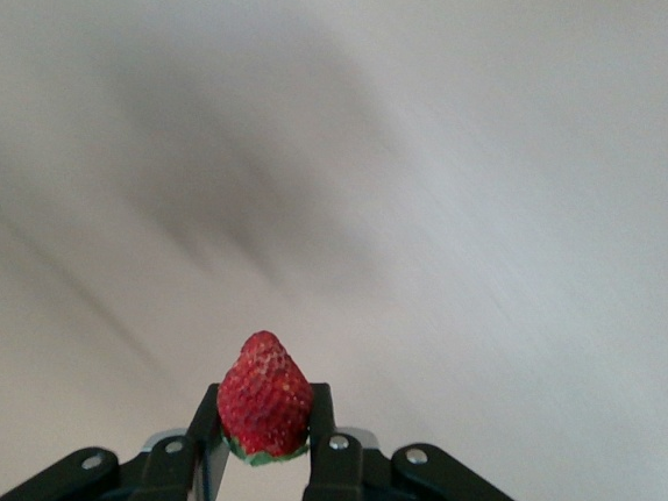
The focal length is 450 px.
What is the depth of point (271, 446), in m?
0.135
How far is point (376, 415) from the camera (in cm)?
26.8
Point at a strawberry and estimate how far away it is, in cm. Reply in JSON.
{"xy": [263, 401], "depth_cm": 13.7}
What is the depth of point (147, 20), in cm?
23.2
